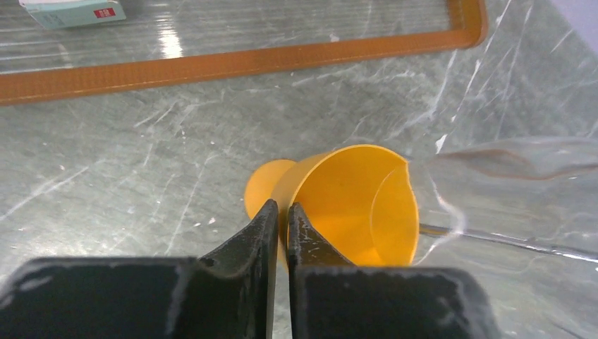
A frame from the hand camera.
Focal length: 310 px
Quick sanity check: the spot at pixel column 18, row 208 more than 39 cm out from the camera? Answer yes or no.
No

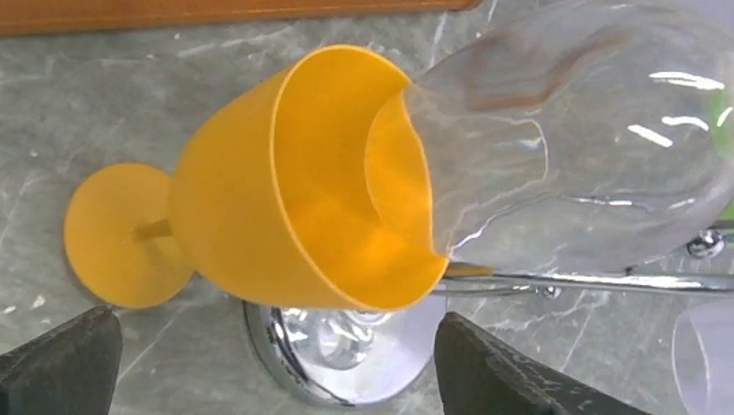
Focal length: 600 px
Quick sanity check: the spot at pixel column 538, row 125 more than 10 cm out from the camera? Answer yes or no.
Yes

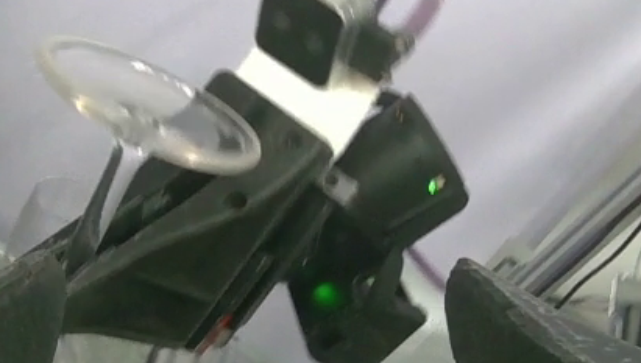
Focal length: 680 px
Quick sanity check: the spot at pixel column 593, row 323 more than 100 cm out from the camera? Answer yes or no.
No

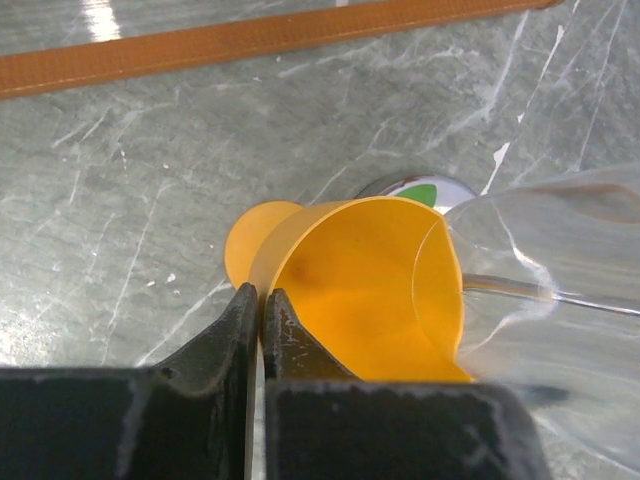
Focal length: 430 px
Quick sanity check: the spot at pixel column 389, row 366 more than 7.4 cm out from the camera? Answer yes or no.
Yes

